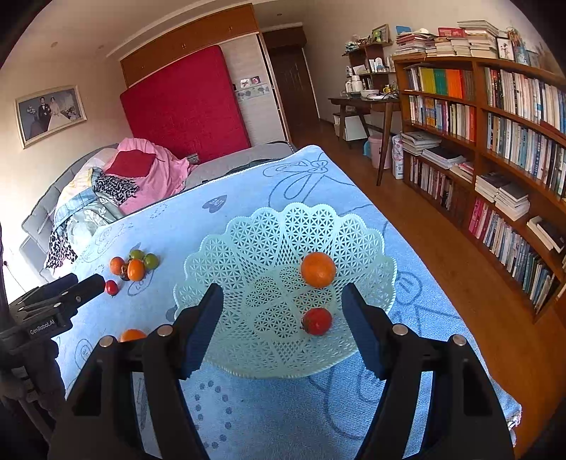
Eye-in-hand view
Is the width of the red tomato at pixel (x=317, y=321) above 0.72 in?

yep

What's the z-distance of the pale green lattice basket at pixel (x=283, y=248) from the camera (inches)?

11.4

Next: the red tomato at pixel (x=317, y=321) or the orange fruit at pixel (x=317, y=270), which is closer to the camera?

red tomato

